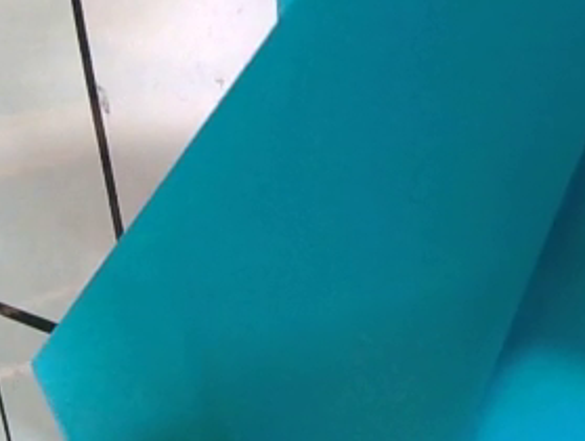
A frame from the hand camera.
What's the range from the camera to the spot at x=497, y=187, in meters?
0.080 meters
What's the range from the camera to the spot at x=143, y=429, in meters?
0.095 meters
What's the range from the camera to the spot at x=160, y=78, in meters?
0.149 meters
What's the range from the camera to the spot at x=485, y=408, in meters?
0.105 meters
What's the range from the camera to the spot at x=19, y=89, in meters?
0.198 meters
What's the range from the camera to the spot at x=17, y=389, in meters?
0.251 meters
